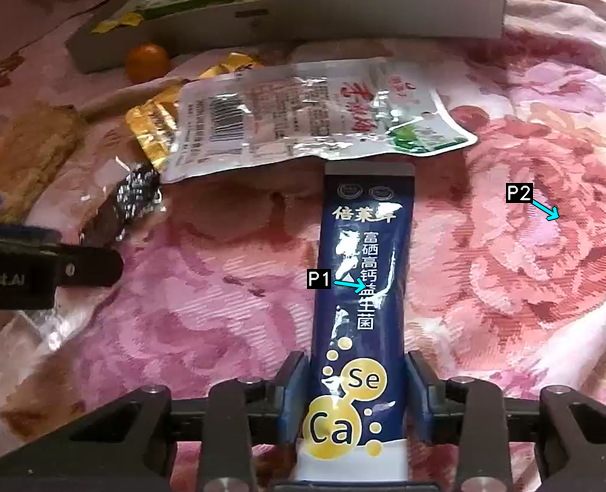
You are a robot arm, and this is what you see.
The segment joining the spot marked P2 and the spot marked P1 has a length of 112 mm.
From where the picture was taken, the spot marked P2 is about 187 mm away.
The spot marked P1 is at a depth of 151 mm.
